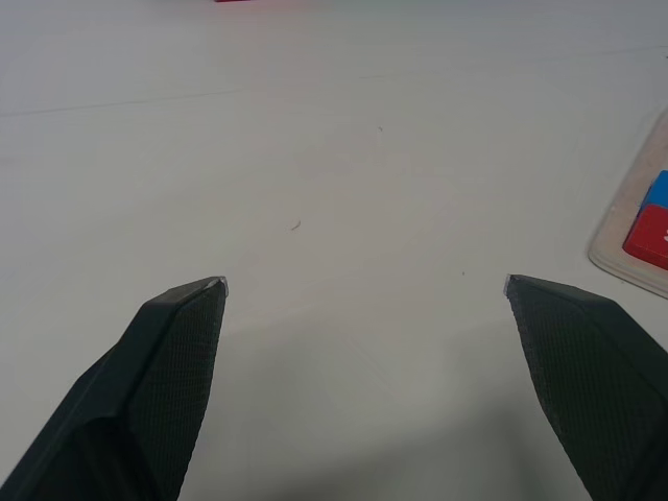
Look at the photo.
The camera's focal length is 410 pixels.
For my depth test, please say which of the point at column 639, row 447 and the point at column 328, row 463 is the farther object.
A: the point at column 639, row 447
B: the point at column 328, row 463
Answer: B
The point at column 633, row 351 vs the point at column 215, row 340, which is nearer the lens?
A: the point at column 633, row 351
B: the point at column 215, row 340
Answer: A
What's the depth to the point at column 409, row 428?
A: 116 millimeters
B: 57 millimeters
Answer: A
